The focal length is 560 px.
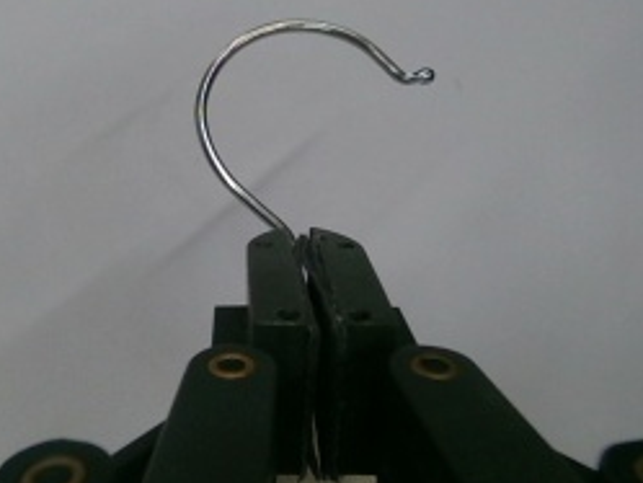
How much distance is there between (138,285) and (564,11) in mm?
189

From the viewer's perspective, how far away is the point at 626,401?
149 mm

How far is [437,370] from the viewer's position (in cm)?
7.7

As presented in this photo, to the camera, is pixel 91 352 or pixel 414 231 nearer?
pixel 91 352

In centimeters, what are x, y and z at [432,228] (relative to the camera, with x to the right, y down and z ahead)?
(3.0, -0.4, 16.4)

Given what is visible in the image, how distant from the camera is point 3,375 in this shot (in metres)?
0.12

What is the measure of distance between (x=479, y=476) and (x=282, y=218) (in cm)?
10.5

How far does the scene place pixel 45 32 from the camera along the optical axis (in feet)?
0.56

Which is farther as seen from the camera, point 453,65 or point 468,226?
point 453,65

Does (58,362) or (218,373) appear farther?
(58,362)

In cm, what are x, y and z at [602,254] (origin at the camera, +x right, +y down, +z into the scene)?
(7.9, 0.4, 17.1)

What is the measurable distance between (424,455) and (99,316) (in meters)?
0.09

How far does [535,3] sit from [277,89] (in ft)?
0.37

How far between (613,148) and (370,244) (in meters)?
0.09

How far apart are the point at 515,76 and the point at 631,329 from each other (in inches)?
3.58

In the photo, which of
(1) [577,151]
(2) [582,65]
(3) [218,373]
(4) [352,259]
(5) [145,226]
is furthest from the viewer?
(2) [582,65]

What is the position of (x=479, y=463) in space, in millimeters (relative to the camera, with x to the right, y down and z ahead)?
(16, 23, 59)

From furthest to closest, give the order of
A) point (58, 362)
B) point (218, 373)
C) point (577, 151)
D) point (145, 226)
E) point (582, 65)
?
point (582, 65), point (577, 151), point (145, 226), point (58, 362), point (218, 373)

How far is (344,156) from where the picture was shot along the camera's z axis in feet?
0.56

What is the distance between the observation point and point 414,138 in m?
0.18

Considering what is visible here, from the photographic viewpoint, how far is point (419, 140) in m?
0.18

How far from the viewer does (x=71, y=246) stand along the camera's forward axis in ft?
0.45

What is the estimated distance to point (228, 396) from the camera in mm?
67
